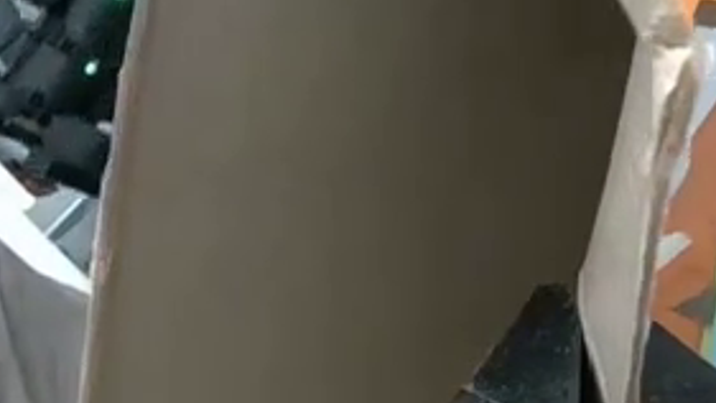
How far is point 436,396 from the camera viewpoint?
159 mm

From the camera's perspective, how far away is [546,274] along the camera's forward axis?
0.517ft

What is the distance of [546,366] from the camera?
78 mm

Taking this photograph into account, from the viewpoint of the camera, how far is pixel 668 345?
8.1 centimetres
